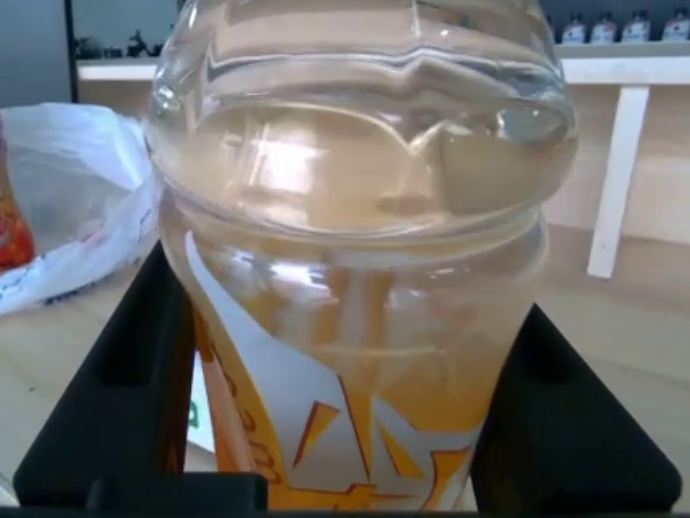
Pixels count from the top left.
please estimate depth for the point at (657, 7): 172.9 centimeters.
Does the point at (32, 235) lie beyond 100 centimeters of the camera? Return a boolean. False
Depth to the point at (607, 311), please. I'd say 43.3 centimeters.
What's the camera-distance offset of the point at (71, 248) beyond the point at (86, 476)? Just about 38.3 centimeters.
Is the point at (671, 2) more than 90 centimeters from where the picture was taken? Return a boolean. True
